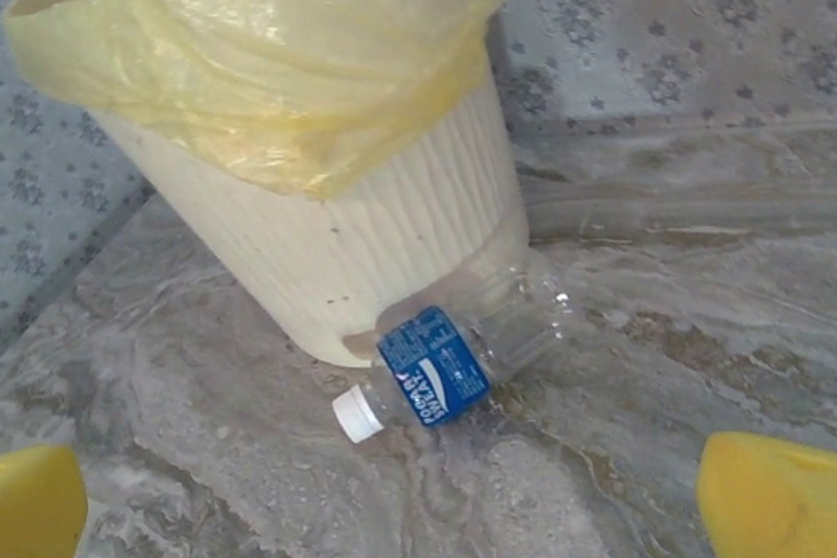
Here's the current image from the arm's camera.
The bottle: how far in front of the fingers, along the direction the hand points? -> 9.0 inches.
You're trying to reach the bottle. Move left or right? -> Right.
